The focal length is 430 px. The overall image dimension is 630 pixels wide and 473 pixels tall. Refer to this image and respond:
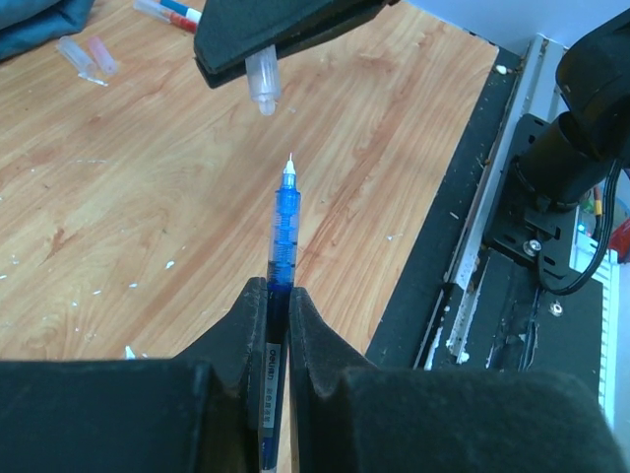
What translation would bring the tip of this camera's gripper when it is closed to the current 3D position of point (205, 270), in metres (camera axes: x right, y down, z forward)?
(-0.060, 0.002, 0.125)

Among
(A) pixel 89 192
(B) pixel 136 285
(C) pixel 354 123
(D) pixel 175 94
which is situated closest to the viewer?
(B) pixel 136 285

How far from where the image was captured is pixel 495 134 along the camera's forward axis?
45.2 cm

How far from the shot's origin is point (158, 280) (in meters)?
0.261

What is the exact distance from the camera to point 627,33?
11.77 inches

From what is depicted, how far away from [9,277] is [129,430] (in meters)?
0.265

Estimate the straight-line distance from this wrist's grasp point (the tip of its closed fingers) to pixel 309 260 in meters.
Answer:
0.153

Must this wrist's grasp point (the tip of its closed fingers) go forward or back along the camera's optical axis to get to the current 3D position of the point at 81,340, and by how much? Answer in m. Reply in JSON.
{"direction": "forward", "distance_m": 0.080}

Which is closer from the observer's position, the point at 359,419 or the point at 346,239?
the point at 359,419

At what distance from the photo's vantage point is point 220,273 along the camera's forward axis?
276 mm

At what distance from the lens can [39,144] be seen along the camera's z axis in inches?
11.44

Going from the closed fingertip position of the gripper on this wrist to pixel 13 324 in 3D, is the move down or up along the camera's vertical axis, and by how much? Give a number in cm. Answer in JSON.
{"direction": "down", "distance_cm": 2.9}

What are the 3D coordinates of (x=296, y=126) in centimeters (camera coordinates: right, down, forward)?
(-1.7, -9.6, 37.4)

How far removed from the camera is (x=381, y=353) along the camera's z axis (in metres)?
0.280

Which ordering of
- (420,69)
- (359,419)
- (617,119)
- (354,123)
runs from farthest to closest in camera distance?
(420,69) → (354,123) → (617,119) → (359,419)

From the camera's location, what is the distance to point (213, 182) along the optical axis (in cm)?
31.5

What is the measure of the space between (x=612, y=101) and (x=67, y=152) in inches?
14.80

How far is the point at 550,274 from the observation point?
1.147 feet

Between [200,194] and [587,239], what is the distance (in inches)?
13.35

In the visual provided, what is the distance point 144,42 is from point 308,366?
396mm

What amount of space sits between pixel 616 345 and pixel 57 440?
396 mm

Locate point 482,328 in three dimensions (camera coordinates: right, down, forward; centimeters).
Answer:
(11.9, 6.6, 31.1)

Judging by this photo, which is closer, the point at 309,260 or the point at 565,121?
the point at 309,260

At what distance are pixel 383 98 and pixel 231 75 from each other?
303 mm

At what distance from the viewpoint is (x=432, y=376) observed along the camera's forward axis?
3.5 cm

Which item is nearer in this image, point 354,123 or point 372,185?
point 372,185

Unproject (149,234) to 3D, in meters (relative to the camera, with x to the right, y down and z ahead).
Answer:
(-0.111, -0.002, 0.277)
